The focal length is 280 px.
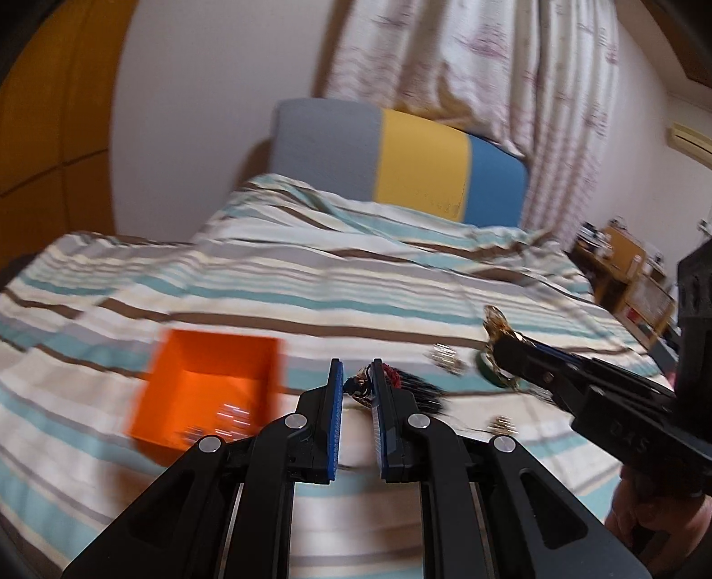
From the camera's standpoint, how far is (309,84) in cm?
95.2

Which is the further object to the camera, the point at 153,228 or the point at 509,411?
the point at 153,228

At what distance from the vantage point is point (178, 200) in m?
1.122

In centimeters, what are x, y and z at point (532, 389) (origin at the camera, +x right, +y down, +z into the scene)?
(22.5, 12.6, 28.7)

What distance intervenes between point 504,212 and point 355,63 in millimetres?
907

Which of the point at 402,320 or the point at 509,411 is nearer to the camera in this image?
the point at 509,411

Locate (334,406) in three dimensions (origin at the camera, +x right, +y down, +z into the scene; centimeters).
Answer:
(-0.7, 3.8, 8.6)

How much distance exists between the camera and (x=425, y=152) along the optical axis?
36.45 inches

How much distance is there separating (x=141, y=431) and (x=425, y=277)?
0.448 metres

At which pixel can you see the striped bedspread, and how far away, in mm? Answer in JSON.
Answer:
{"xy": [311, 269], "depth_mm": 420}

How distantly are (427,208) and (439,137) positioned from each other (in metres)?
0.295

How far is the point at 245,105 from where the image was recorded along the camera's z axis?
95.0 cm

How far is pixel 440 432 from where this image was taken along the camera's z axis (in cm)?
7.0

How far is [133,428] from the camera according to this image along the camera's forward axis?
0.121 metres

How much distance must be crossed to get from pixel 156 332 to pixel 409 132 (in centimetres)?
99.1

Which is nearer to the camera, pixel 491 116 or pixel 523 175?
pixel 491 116

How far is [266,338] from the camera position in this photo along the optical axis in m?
0.203

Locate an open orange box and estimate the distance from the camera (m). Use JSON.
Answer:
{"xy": [207, 391], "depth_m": 0.208}

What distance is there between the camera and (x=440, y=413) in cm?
23.6
